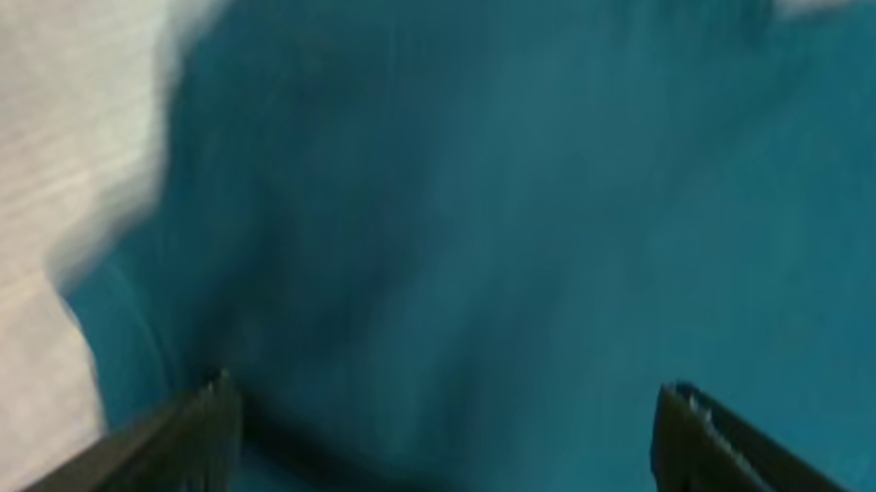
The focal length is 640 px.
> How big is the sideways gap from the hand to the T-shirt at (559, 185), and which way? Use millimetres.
Right 35mm.
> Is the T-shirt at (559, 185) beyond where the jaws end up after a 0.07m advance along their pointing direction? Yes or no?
Yes.
